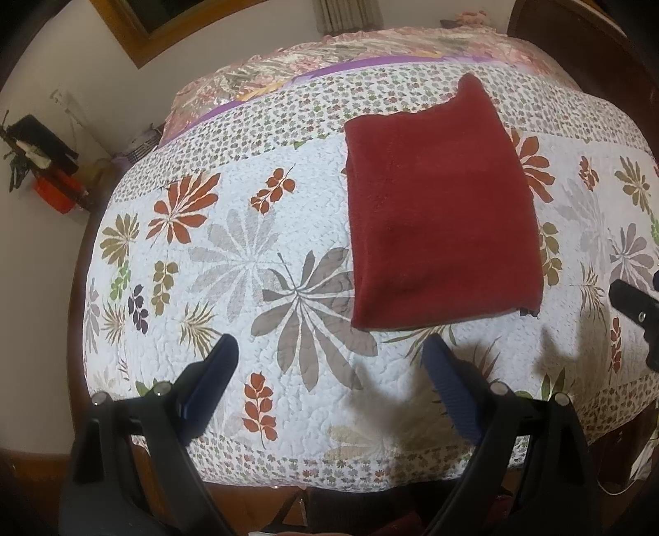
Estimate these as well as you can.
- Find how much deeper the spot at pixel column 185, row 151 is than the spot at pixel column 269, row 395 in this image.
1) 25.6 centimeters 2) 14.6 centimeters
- 2)
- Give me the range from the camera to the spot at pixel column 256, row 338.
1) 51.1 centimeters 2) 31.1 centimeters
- 2)
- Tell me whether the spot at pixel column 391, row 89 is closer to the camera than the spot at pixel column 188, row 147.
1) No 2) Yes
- 2)
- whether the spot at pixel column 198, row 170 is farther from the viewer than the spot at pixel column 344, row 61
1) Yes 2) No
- 2)
